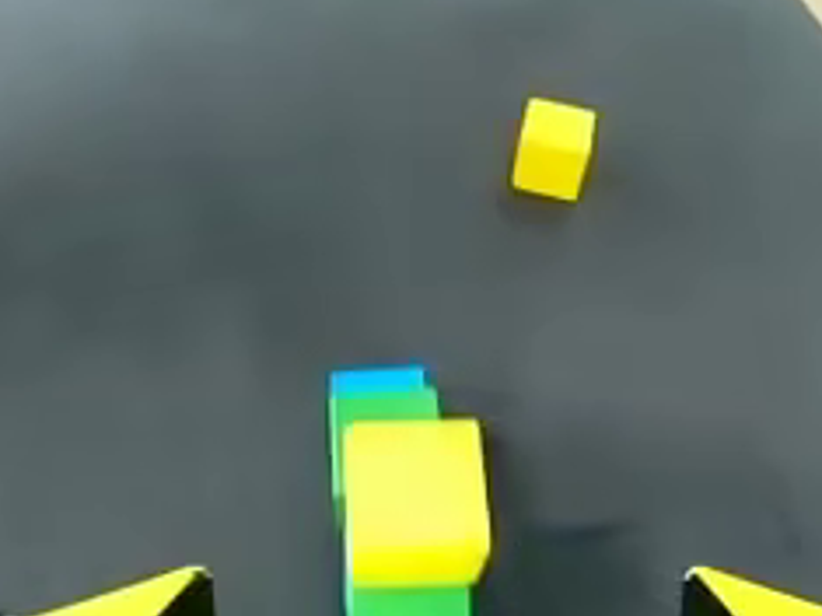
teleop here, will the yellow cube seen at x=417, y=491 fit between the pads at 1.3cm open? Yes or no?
no
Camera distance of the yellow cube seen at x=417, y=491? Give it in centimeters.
15.6
